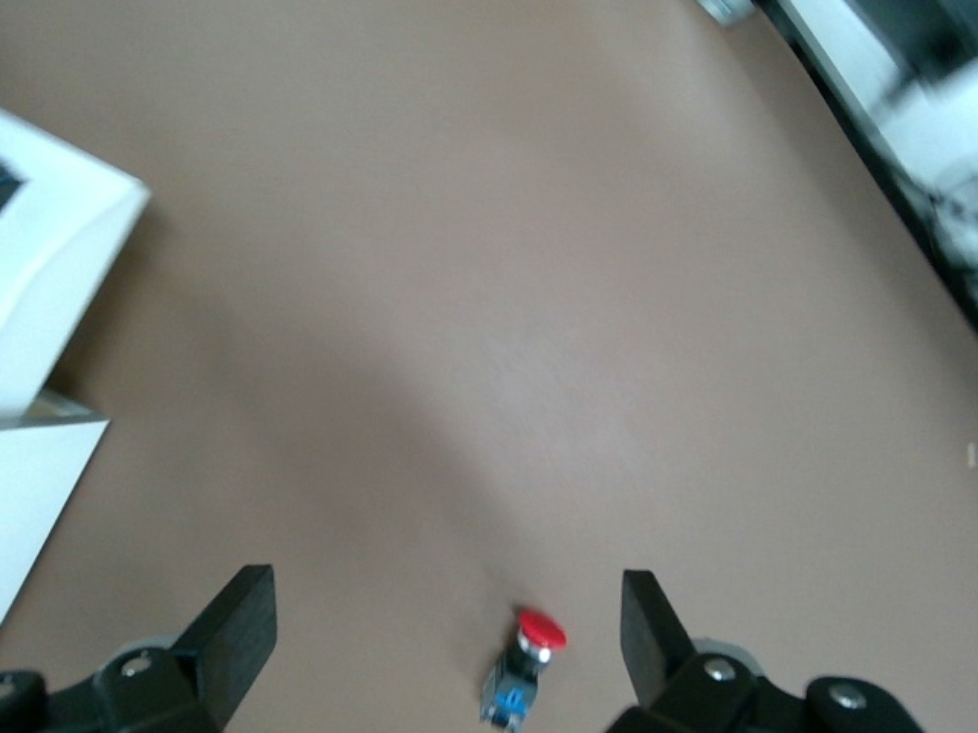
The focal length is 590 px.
<question>State whether the red-capped button appears left or right of the gripper.
A: right
B: left</question>
<answer>A: right</answer>
<question>Tell me the up/down offset of the red-capped button relative to the end effector's line of sight in the wrist image.
A: up 155 mm
B: down 155 mm</question>
<answer>B: down 155 mm</answer>
